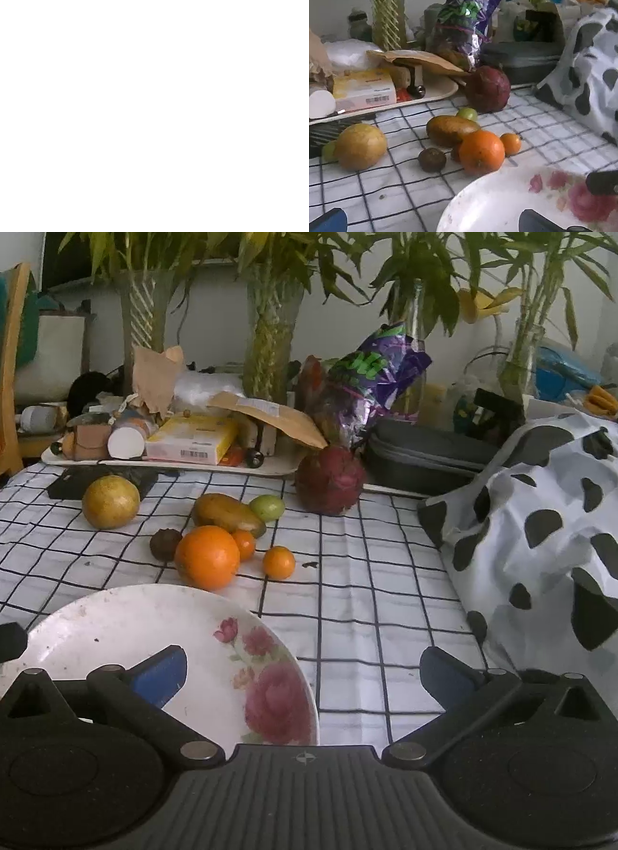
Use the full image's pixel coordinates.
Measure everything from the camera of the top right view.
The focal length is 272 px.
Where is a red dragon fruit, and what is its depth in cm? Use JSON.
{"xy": [487, 89], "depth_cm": 41.3}
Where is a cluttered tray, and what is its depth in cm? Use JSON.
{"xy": [436, 94], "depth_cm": 50.1}
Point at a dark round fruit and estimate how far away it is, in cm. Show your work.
Location: (432, 159)
Edge pixels: (417, 160), (447, 160)
Apparent size = 447 - 417 = 30 px
Actual size ~ 3.5 cm
Distance from the camera = focal length * actual size / apparent size = 272 * 3.5 / 30 = 31.7 cm
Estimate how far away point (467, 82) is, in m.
0.441
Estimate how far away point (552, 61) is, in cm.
49.2
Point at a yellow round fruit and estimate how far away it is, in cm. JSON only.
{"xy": [360, 146], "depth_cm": 30.1}
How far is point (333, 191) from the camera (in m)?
0.292
